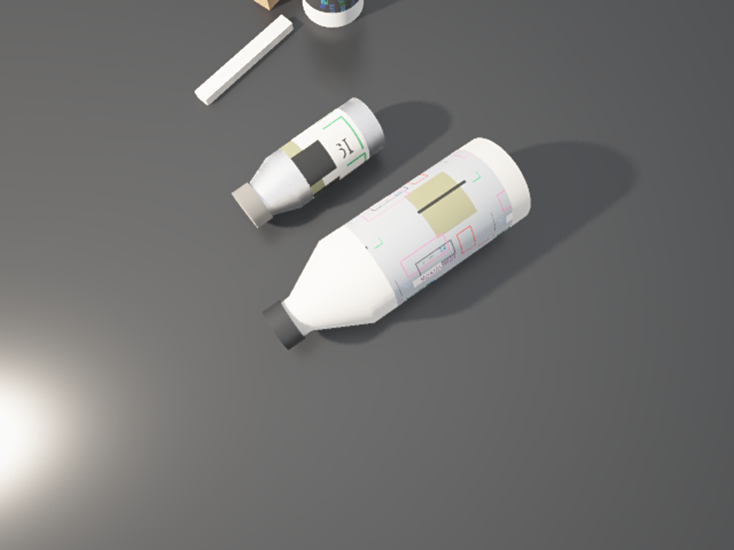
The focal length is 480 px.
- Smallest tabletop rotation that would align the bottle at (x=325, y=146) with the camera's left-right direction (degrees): 39°
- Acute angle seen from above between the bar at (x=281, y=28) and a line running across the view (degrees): 48°
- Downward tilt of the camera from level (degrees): 76°
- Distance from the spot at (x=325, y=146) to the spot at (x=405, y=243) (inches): 4 inches
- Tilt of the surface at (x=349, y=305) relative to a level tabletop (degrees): 47°
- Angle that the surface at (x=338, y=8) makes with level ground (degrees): 89°
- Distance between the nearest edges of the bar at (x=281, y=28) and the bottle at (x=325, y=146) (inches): 3 inches
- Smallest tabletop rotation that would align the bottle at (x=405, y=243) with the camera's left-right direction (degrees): 35°
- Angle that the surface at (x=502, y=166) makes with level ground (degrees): 4°
